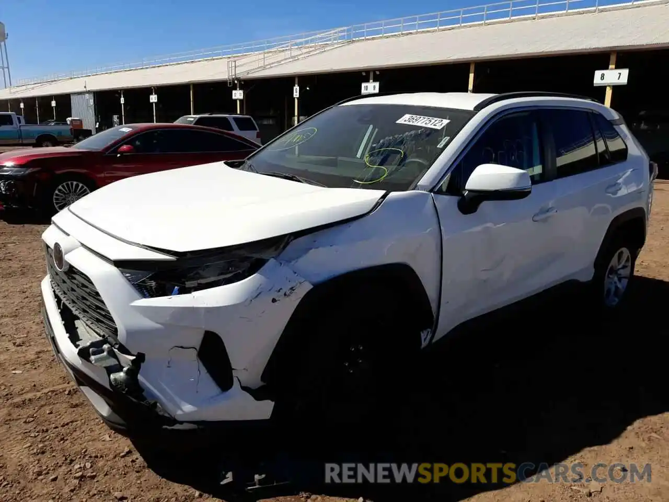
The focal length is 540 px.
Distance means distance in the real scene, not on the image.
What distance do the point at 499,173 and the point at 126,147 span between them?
7.11m

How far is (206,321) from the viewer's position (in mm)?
2010

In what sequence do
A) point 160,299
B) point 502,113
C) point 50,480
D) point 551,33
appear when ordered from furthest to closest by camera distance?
point 551,33 → point 502,113 → point 50,480 → point 160,299

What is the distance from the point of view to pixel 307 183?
2.95m

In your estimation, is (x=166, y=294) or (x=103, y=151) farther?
(x=103, y=151)

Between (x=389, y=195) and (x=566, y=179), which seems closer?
(x=389, y=195)

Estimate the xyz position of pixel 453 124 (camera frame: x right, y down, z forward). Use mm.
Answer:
(687, -726, 3082)

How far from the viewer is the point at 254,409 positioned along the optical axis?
6.98 ft

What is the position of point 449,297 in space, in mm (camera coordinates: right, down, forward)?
(606, 244, 2828)

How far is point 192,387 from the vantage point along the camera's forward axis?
2045 millimetres

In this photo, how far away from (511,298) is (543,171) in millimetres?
886

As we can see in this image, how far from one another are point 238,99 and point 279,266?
86.9 feet

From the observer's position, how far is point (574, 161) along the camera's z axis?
12.4 feet

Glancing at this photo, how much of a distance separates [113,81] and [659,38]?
4126 centimetres

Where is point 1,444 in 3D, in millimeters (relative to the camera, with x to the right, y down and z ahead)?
(-1678, 975, 2697)

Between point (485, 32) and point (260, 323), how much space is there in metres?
25.7

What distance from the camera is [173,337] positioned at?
2018 mm

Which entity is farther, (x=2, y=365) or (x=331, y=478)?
(x=2, y=365)

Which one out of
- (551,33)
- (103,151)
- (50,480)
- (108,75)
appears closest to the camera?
(50,480)

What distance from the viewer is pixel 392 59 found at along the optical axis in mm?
22406

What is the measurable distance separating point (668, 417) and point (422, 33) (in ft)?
96.3

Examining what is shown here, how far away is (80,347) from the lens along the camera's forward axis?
2246 mm

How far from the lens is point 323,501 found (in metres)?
2.40
